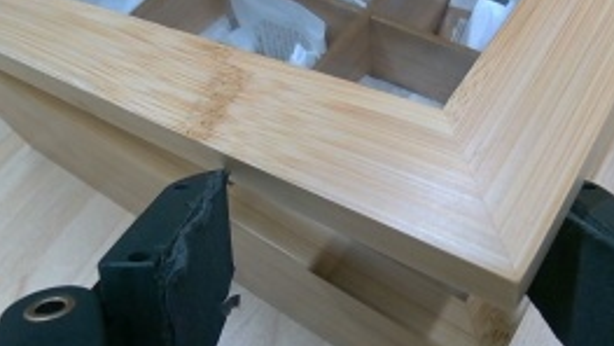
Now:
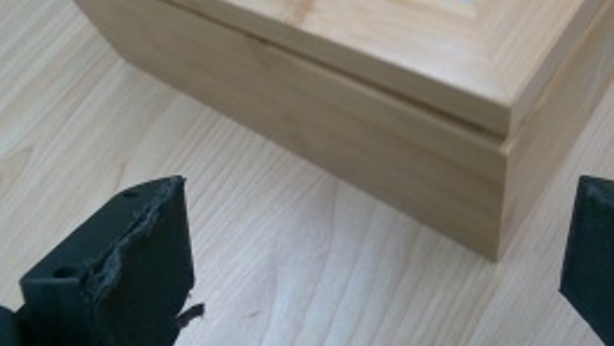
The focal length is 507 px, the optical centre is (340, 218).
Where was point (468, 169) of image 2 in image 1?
out of view
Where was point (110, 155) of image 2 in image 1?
[8, 265]
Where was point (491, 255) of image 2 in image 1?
out of view
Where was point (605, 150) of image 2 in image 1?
hidden
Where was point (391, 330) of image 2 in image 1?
out of view
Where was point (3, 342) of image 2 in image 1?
on the gripper
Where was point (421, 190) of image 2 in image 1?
out of view
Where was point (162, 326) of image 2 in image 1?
on the gripper
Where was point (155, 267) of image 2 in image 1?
on the gripper
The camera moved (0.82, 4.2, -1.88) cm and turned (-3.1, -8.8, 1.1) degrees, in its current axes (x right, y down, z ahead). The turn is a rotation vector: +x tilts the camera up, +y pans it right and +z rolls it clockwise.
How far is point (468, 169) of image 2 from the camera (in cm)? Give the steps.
Same point in image 1: out of view, so can't triangulate
Depth by eye: about 13.9 cm
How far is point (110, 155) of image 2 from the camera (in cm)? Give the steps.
Same point in image 1: (8, 265)
Lens distortion: small
With the camera's turn undone = (8, 265) rotated by (3.1, 8.8, -1.1) degrees = (111, 240)
Parallax in y = 240 - 155 = 85 px
Pixels from centre = 240 - 218 = 22 px
Depth = (focal length * move down - pixels from centre * move ahead) / parallax = (507 * 4.2 - 22 * (-1.88)) / 85 = (2129.4 - (-41.36)) / 85 = 2170.76 / 85 = 25.5 cm
